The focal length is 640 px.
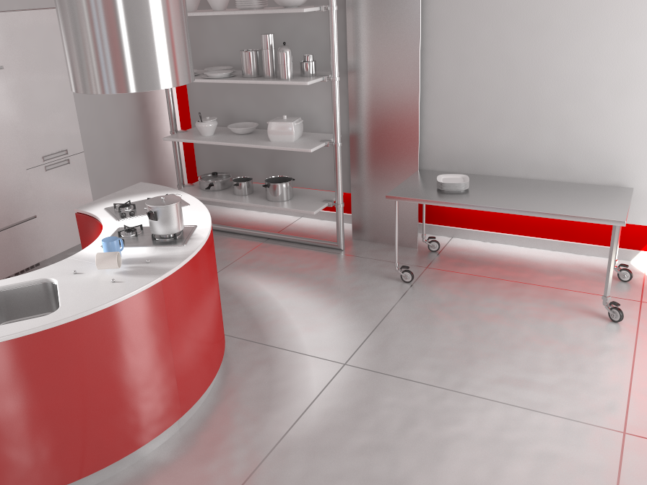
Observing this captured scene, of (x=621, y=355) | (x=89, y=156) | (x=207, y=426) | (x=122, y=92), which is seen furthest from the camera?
(x=89, y=156)

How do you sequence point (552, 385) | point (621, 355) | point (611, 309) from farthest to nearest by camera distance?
1. point (611, 309)
2. point (621, 355)
3. point (552, 385)

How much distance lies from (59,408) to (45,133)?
10.1ft

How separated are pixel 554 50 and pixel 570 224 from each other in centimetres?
140

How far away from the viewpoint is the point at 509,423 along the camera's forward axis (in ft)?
10.6

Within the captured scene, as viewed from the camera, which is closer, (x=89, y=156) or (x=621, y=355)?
(x=621, y=355)

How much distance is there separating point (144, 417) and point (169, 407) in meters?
0.16

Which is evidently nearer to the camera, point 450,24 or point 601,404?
point 601,404

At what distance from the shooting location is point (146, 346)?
2931 mm

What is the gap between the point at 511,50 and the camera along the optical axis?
15.0ft

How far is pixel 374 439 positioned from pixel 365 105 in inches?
113

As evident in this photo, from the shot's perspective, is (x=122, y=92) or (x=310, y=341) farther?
(x=310, y=341)

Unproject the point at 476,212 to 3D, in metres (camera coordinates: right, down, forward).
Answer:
(1.29, -0.25, 5.43)

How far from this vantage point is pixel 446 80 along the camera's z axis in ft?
15.9

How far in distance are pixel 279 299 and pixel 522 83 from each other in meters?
2.33

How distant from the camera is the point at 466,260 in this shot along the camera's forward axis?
5.13 meters

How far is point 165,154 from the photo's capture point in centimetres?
641

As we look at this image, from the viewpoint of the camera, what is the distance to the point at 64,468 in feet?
9.13

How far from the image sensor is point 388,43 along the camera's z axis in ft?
16.0

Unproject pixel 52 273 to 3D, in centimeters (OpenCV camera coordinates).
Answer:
(-129, 15, 302)

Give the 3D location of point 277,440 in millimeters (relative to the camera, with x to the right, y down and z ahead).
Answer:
(-229, 988, 3185)

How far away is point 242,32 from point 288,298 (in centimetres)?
242

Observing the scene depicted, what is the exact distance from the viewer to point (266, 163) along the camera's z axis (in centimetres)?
587
